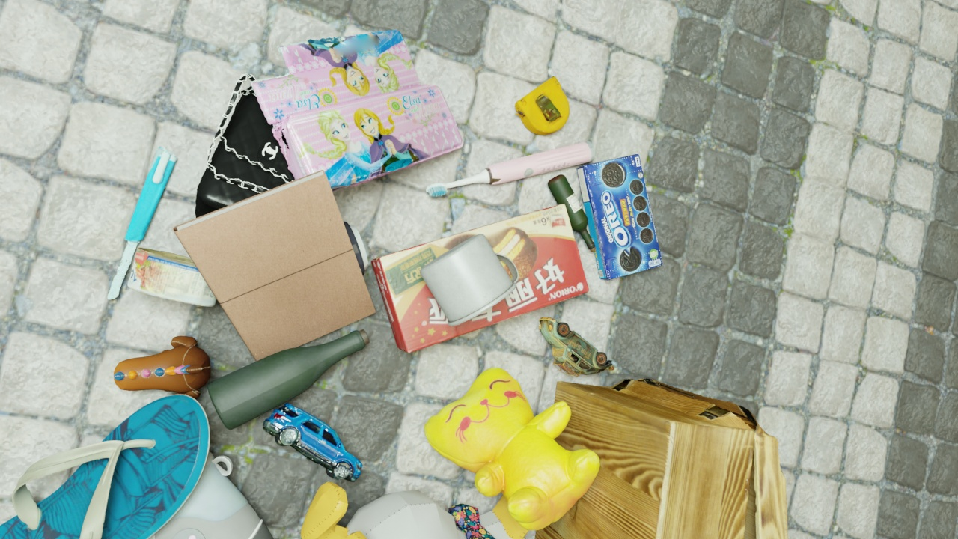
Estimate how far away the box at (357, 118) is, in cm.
73.2
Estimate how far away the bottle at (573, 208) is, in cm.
86.7
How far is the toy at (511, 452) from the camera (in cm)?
77.0
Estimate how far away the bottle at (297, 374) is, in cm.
74.8
